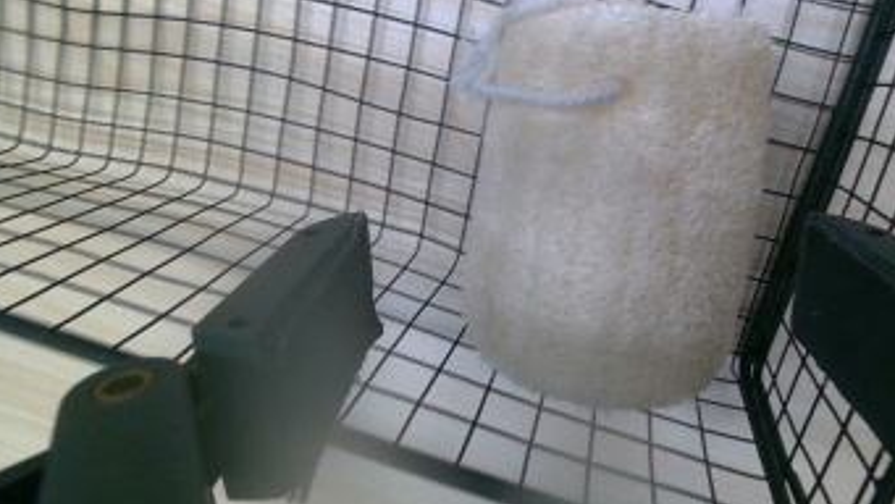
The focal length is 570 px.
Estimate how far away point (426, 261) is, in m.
0.19
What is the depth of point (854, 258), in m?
0.08
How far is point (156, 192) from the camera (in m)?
0.20
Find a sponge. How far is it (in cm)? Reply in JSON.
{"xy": [607, 261], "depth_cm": 10.8}
